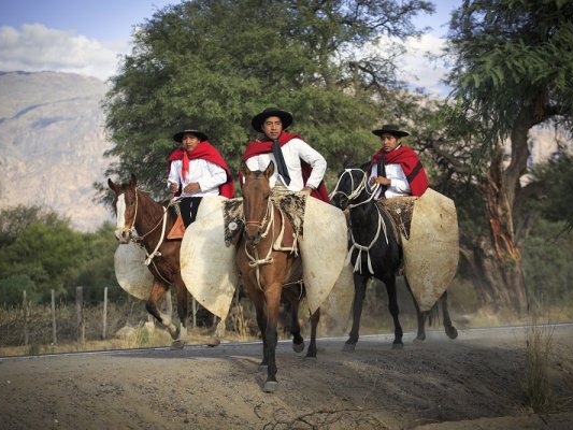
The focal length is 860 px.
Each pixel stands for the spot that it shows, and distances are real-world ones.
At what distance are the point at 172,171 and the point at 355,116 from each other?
48.3 feet

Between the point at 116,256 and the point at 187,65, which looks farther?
the point at 187,65

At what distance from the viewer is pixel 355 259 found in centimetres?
1277

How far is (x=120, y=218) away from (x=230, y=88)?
13875 millimetres

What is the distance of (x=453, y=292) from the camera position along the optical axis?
114ft

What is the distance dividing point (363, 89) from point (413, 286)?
707 inches

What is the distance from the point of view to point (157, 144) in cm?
2480

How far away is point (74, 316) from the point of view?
23.1 m

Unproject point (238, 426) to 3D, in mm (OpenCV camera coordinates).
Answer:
(-477, 2082, 8475)

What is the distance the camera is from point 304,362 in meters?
10.7

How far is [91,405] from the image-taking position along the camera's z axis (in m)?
8.16

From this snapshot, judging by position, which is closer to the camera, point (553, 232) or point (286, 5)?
point (286, 5)

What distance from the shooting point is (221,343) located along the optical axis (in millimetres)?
15726

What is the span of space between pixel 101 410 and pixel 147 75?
20.7m

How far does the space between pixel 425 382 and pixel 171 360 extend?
312cm

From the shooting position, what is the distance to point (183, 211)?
42.6 ft

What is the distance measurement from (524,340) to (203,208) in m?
6.02

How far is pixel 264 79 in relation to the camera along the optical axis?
2726 cm

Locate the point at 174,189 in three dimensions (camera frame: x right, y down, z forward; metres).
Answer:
(-1.73, -0.39, 13.29)

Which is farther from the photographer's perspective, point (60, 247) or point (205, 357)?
point (60, 247)

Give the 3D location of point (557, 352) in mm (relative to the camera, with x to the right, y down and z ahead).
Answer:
(4027, 2038, 12726)

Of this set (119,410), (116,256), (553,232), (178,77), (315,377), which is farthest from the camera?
(553,232)

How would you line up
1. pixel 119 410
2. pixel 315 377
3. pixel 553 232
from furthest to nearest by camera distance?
pixel 553 232 > pixel 315 377 > pixel 119 410
